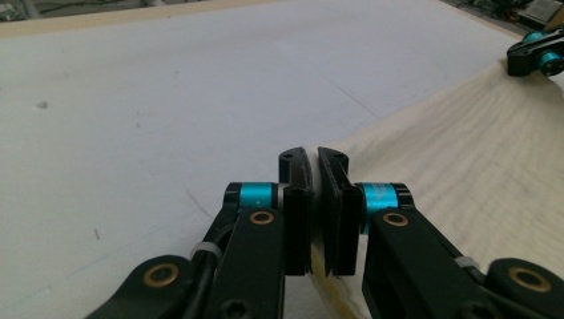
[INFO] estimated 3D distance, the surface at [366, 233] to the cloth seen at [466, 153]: 6.2 inches
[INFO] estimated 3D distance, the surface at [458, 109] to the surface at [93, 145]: 10.1 inches
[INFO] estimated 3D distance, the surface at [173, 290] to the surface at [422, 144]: 7.3 inches
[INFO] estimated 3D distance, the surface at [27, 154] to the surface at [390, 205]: 6.9 inches
